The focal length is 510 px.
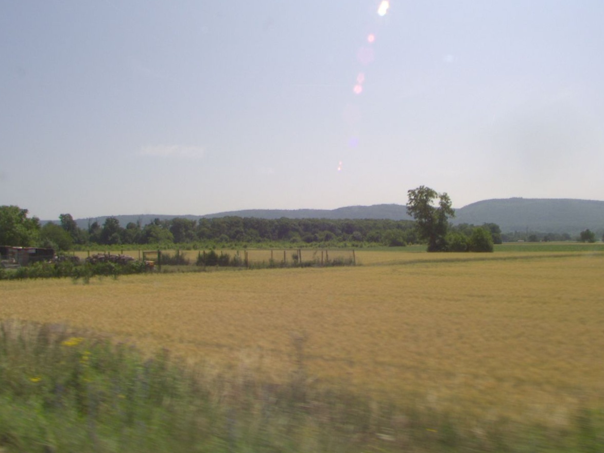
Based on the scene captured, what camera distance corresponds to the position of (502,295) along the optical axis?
19167mm

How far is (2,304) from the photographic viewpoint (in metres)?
18.4

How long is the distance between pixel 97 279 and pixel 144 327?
19503 mm

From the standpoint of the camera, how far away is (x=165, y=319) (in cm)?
1395

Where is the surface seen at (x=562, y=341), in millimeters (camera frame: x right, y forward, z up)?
(5296, 10065, -2241)

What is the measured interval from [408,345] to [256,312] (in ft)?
21.9

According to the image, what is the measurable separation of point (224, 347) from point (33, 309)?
946 cm

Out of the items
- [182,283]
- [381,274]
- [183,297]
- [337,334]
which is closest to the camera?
[337,334]

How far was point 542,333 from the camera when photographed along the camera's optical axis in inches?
431

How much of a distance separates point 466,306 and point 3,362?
43.1 feet

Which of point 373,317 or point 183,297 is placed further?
point 183,297

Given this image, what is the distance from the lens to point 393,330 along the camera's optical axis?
445 inches

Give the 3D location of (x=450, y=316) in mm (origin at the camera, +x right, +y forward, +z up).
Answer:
(4201, 14114, -2462)

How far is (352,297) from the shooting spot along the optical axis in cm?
1912

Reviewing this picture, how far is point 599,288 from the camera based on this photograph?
2142 cm

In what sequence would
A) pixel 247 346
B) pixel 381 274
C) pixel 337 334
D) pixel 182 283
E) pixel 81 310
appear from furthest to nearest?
pixel 381 274 > pixel 182 283 > pixel 81 310 > pixel 337 334 > pixel 247 346

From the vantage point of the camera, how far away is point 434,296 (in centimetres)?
1894

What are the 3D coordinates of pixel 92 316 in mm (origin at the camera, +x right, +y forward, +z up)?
(-5921, 14375, -2466)

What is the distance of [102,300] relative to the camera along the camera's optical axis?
19.4 m

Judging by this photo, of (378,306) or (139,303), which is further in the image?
(139,303)

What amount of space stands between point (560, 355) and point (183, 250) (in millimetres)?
55339

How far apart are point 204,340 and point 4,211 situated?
70.9 metres

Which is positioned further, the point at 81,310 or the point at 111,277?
the point at 111,277
